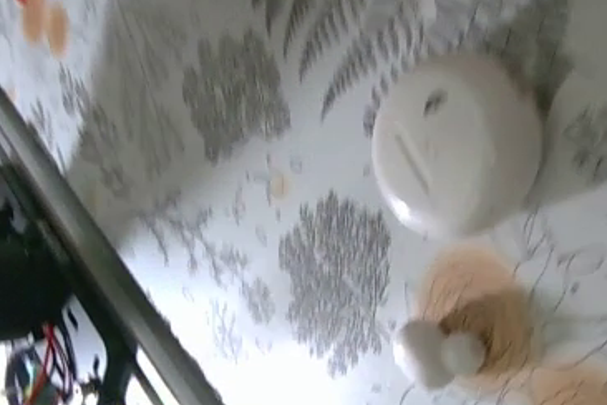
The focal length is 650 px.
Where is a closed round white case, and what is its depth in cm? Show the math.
Position in the image: (456, 143)
Endpoints: (376, 184), (535, 104)
Apparent size = √((535 - 376)² + (184 - 104)²) = 178 px
Actual size ≈ 4.8 cm
Depth = focal length × actual size / apparent size = 650 × 4.8 / 178 = 17.5 cm
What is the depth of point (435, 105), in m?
0.16
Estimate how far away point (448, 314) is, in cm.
19.2
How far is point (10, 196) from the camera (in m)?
0.41
